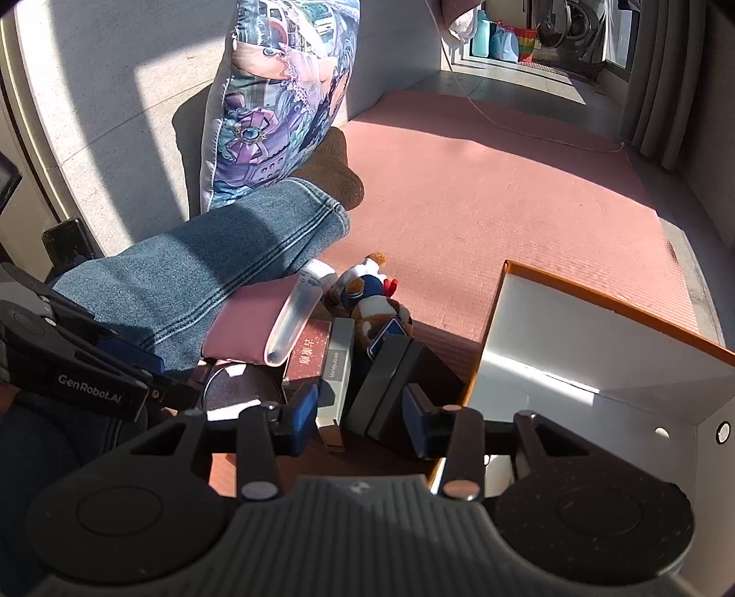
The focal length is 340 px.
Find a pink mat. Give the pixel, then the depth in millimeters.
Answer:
(482, 183), 535 millimeters

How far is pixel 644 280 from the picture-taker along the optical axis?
1.221 ft

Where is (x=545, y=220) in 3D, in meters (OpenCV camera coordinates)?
(0.284, -0.137, 0.465)

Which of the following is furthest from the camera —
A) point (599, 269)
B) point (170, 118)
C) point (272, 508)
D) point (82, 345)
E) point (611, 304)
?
point (599, 269)

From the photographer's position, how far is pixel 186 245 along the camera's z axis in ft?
0.92

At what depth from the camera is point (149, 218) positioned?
15.25 inches

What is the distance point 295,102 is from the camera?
337mm

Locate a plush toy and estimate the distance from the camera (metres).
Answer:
(374,303), 0.286 metres

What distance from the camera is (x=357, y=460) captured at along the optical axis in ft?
0.86

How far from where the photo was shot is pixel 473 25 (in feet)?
4.08

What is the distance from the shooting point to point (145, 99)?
30.5 cm

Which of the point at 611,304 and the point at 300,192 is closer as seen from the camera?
the point at 611,304

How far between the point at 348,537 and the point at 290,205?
0.39m

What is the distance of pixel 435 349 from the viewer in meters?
0.33

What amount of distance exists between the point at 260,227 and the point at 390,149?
1.329 feet

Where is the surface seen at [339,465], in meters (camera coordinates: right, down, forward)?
(-0.018, 0.127, 0.259)

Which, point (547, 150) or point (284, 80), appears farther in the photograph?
point (547, 150)

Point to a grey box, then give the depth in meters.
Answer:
(338, 372), 0.229 meters

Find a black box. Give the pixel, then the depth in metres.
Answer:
[391,380], 0.222 metres

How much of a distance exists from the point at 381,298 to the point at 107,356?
213mm

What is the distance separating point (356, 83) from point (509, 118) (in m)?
0.42

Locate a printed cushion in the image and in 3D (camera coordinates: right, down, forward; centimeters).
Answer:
(279, 92), at (-8.6, -22.9, 30.6)
